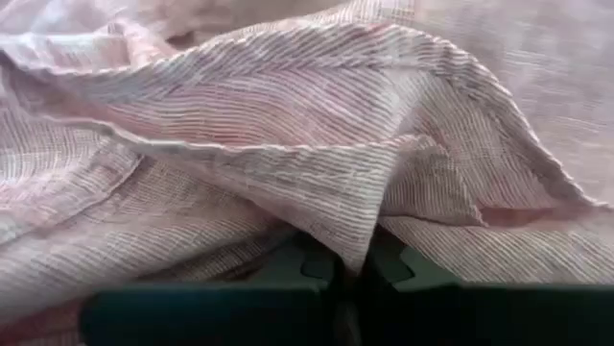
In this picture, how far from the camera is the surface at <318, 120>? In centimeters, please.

Approx. 8.3 cm.

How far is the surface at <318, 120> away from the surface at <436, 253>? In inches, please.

Approx. 1.9 in.

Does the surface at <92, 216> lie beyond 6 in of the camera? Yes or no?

No.

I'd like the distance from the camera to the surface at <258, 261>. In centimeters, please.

Approx. 9.4 cm.

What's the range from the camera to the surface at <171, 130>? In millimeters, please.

Approx. 88 mm.

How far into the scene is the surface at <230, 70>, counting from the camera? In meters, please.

Approx. 0.084 m.

